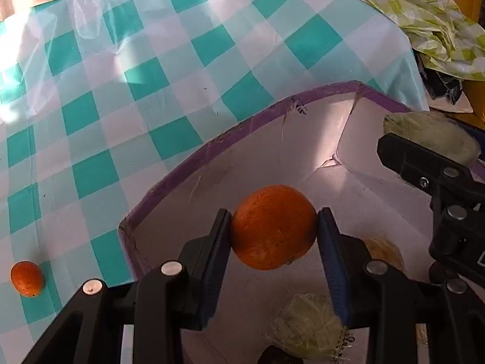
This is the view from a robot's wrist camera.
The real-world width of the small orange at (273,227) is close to 3.7 cm.
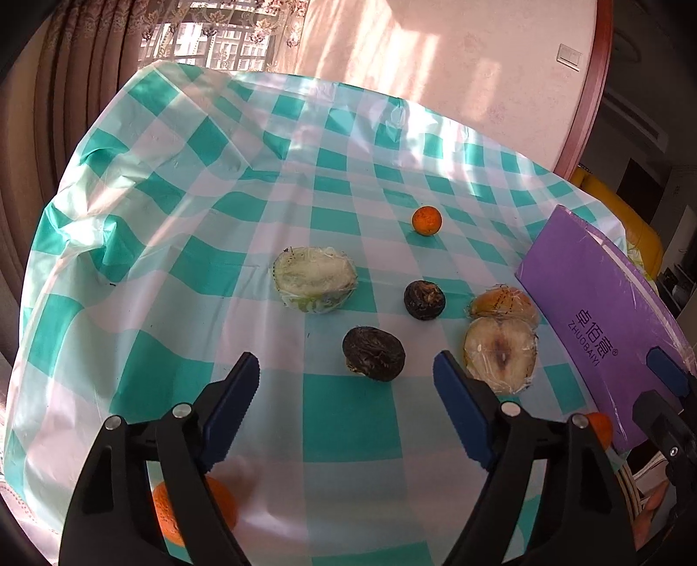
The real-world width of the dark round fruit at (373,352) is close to 3.8 cm.
